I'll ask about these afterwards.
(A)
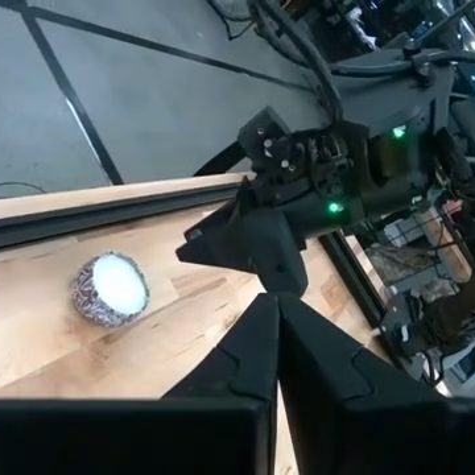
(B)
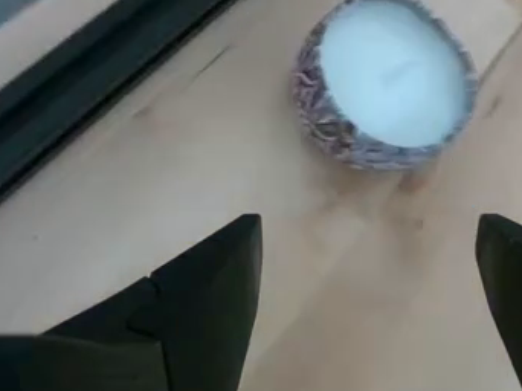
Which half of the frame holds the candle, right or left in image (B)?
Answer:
right
